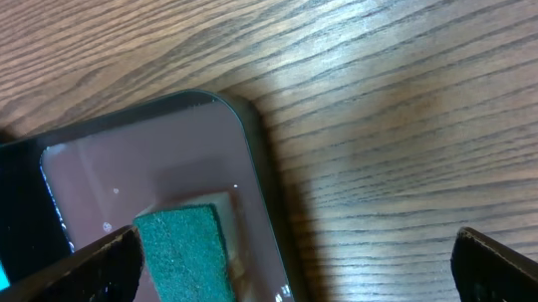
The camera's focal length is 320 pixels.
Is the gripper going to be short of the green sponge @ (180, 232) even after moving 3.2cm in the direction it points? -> Yep.
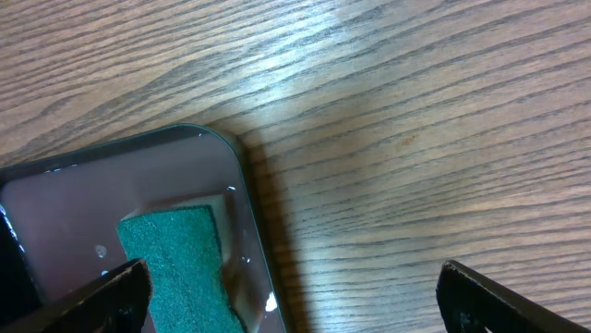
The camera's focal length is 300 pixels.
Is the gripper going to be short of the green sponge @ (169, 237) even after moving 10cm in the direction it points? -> Nope.
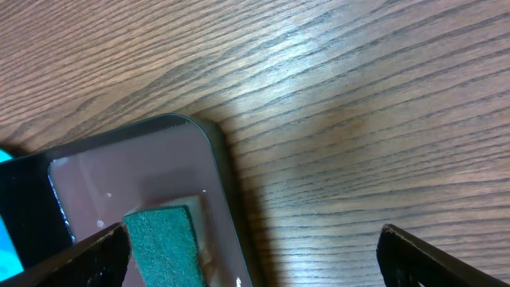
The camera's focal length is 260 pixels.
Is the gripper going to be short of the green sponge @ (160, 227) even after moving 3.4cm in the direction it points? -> Yep.
